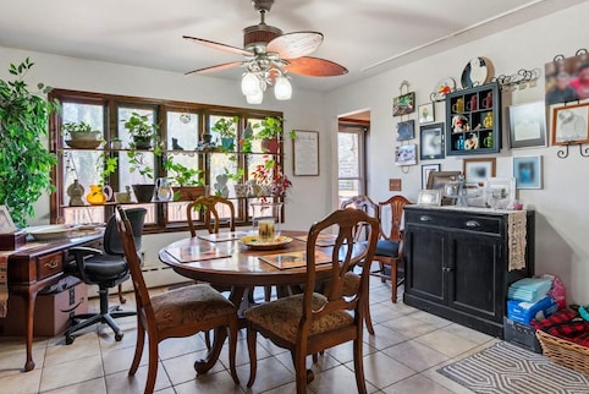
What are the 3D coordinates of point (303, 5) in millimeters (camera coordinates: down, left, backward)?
(-1329, -63, -2459)

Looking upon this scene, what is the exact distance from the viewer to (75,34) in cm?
294

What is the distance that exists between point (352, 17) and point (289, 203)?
266 cm

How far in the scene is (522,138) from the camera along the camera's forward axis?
2973 mm

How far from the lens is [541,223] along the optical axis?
2.92 meters

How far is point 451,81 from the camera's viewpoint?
3464mm

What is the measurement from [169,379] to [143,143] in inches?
95.4

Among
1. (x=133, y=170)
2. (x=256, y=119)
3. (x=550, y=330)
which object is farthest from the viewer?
(x=256, y=119)

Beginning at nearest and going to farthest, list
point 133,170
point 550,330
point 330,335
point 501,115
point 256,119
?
point 330,335 → point 550,330 → point 501,115 → point 133,170 → point 256,119

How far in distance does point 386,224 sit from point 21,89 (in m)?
3.74

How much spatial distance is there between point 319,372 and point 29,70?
3.63m

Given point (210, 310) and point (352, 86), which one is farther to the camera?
point (352, 86)

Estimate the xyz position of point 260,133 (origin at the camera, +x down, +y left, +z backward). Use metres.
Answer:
(-0.81, 0.43, -4.60)

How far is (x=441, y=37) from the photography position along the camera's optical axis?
3.13 m

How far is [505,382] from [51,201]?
3.97 meters

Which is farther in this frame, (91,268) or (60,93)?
(60,93)

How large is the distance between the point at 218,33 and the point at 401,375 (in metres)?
2.82

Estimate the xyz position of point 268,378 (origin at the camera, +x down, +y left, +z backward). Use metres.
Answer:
(1.09, 0.16, -2.24)

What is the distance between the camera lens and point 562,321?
8.24ft

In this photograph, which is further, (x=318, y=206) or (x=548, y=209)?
(x=318, y=206)

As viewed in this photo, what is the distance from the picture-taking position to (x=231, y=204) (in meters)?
3.29

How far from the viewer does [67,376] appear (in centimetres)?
226

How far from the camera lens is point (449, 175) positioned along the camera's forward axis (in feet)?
11.5
